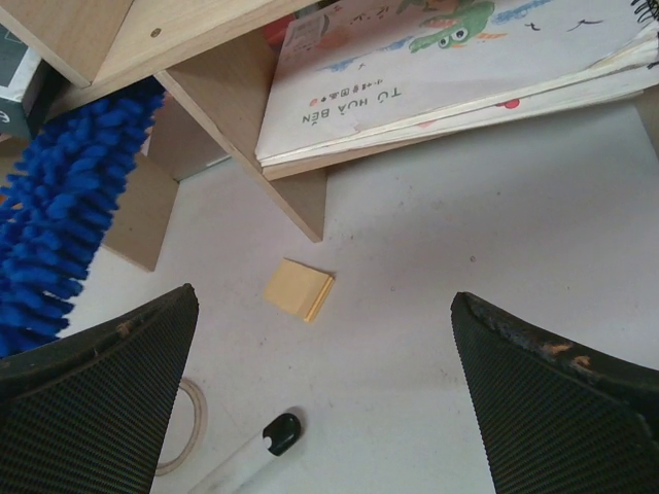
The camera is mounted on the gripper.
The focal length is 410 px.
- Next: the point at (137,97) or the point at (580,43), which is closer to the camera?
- Comparing the point at (137,97) and the point at (580,43), the smaller distance from the camera belongs to the point at (580,43).
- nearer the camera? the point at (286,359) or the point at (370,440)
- Between the point at (286,359) and the point at (370,440), the lens is nearest to the point at (370,440).
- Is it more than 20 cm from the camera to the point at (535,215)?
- Yes.
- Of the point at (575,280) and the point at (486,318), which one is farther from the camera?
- From the camera's viewpoint, the farther of the point at (486,318) and the point at (575,280) is the point at (575,280).
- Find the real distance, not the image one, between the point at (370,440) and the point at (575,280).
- The vector from the point at (370,440) to the point at (575,280) has a length of 21.1 cm.
